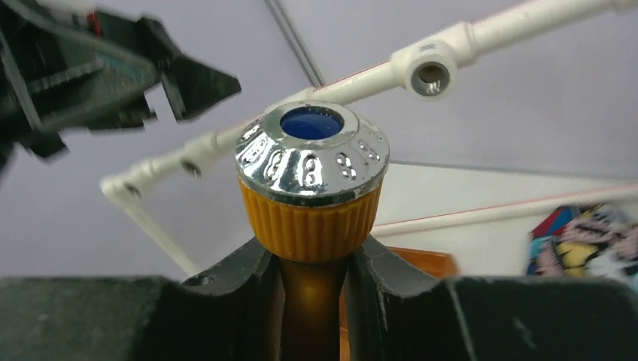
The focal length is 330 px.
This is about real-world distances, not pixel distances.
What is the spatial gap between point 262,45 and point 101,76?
68.3cm

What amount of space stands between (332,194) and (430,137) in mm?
764

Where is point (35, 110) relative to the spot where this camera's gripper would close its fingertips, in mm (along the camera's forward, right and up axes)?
(46, -169, 60)

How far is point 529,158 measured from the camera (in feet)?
2.084

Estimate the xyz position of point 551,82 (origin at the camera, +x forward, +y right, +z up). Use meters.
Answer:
(0.522, 0.379, 0.161)

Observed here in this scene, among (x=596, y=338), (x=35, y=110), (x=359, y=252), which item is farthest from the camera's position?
(x=35, y=110)

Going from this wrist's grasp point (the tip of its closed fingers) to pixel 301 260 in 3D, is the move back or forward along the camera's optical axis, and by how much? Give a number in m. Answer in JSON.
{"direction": "back", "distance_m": 0.065}

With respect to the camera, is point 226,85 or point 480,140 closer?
point 226,85

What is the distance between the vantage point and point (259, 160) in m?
0.074

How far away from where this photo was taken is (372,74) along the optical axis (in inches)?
11.30

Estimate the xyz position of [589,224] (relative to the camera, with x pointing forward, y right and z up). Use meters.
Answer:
(0.425, 0.359, -0.056)

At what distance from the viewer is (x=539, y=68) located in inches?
20.47

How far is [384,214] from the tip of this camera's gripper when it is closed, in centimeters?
62.7

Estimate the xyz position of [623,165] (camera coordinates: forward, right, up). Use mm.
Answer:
(530, 503, 26)

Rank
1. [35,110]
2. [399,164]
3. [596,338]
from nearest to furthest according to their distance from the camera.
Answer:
1. [596,338]
2. [35,110]
3. [399,164]

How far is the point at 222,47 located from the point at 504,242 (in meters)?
0.713

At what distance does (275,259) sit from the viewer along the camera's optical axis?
0.311ft

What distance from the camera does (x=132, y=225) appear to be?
68.4cm

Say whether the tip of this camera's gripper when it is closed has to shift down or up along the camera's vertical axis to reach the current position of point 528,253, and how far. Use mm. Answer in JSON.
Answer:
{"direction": "down", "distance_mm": 94}

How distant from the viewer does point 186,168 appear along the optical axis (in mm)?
424

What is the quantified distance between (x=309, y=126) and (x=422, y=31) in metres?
0.628

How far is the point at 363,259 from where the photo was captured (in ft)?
0.296

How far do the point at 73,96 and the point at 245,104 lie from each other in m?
0.623

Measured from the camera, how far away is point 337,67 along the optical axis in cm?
83.0

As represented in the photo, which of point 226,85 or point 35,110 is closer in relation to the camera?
point 35,110

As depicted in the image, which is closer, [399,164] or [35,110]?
[35,110]

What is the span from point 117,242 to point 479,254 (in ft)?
2.296
